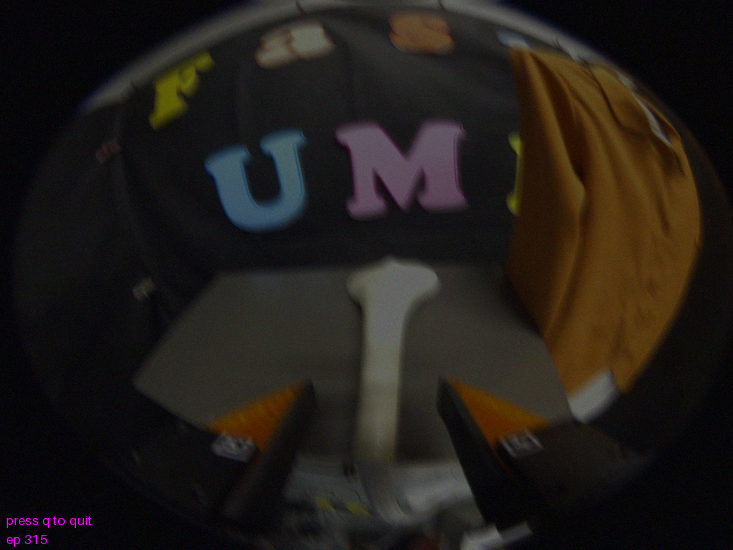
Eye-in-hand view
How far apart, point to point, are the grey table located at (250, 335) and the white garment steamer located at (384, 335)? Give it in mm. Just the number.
178

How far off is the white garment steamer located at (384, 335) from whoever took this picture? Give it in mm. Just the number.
234

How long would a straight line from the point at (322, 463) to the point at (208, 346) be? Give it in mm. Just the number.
226

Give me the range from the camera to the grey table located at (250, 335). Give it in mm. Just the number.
289

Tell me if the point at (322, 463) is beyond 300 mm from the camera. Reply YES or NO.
NO

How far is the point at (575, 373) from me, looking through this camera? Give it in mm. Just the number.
239

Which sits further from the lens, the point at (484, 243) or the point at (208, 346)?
point at (484, 243)

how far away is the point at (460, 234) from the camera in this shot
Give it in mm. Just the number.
754

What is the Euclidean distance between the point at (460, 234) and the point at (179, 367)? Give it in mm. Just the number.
805

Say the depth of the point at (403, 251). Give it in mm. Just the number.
793

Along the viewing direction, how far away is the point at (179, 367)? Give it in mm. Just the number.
239

